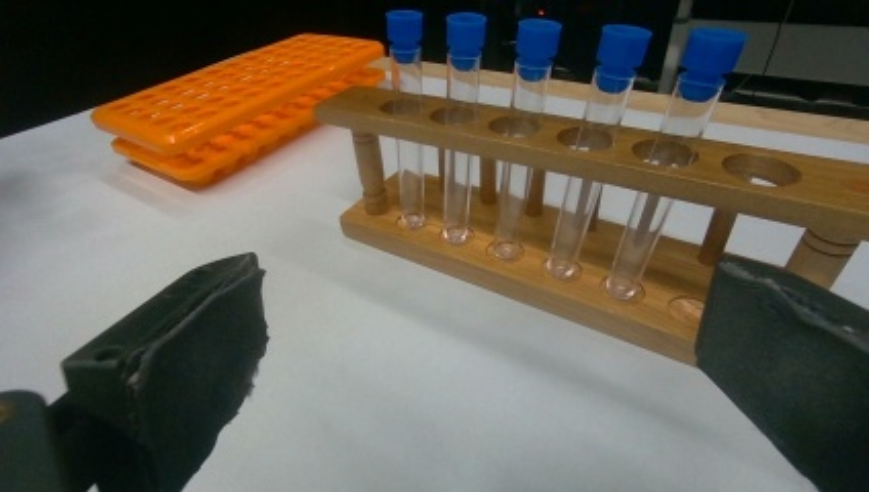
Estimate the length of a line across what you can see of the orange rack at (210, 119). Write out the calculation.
Real size ≈ 23.5 cm
Opposite edges: (126, 155), (366, 67)
Size in the image = sqrt((366 - 126)^2 + (155 - 67)^2) = 256 px
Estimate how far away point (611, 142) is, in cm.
17.2
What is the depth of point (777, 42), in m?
1.323
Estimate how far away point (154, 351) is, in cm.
5.8
